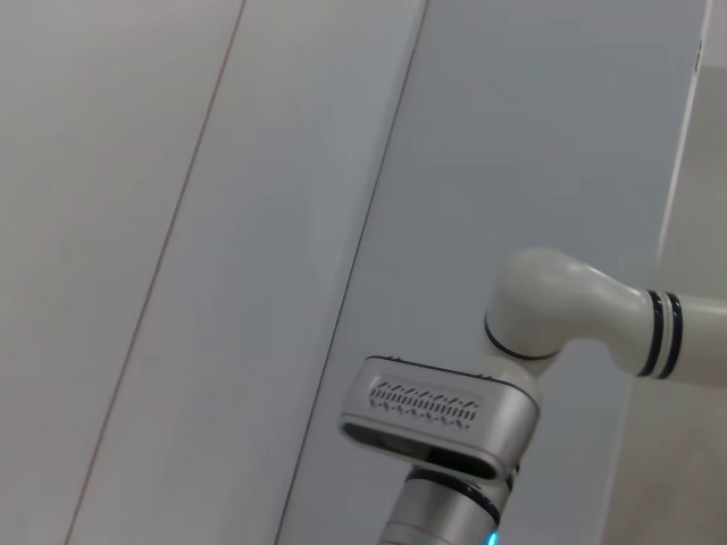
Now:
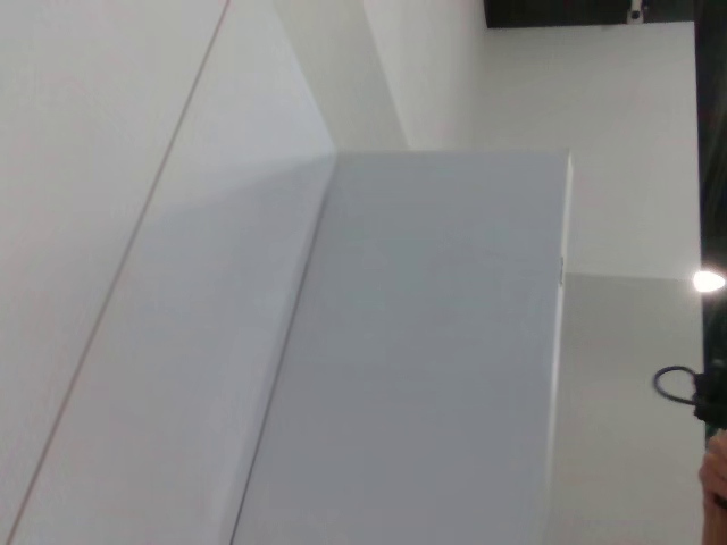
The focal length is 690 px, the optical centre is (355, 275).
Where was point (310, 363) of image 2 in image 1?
[416, 157]
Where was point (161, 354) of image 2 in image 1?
[273, 142]
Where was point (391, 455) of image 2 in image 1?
[494, 249]
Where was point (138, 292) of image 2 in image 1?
[248, 76]
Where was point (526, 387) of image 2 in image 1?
[644, 184]
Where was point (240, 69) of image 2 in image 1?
out of view
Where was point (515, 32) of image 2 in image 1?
out of view
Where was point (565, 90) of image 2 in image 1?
out of view
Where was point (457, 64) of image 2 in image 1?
out of view
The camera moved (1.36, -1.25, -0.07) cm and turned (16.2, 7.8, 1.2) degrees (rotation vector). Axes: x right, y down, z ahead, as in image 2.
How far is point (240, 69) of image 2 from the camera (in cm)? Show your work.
In image 1: out of view, so can't triangulate
Depth ≈ 81.4 cm
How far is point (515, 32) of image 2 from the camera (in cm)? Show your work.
In image 1: out of view, so can't triangulate
Depth ≈ 251.3 cm
